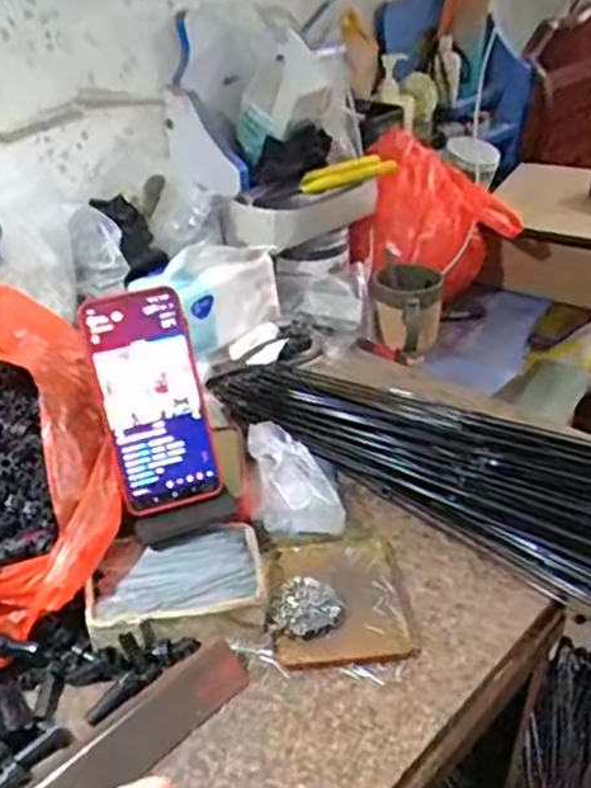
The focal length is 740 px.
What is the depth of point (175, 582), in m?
0.53
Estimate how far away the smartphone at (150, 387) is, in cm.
56.1
